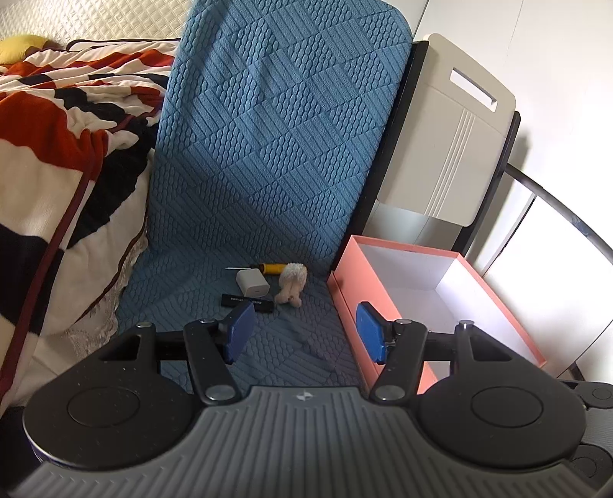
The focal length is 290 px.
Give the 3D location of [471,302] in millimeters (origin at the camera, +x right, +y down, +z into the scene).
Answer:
(349, 126, 555)

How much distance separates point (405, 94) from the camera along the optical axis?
0.409 meters

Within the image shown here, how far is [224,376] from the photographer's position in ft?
0.224

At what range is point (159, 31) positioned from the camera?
0.907 meters

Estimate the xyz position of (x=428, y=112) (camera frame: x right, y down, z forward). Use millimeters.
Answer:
(206, -228, 443)

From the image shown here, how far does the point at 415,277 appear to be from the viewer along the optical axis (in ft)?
1.998

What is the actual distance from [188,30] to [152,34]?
1011mm

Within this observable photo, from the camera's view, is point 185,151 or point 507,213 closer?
point 185,151

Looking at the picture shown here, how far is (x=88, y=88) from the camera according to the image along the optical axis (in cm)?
37.4

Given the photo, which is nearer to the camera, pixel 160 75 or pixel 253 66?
pixel 253 66

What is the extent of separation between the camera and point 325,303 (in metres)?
0.502

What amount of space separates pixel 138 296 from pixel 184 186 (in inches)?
7.28

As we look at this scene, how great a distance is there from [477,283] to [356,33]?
0.528m

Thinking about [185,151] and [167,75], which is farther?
[167,75]

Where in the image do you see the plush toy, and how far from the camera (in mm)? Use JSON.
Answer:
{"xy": [291, 284], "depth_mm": 459}

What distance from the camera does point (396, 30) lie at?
1.181ft

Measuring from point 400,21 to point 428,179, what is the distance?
294 millimetres

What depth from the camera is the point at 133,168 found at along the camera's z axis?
37.7 cm

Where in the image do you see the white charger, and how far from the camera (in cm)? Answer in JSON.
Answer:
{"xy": [252, 282], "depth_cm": 45.5}
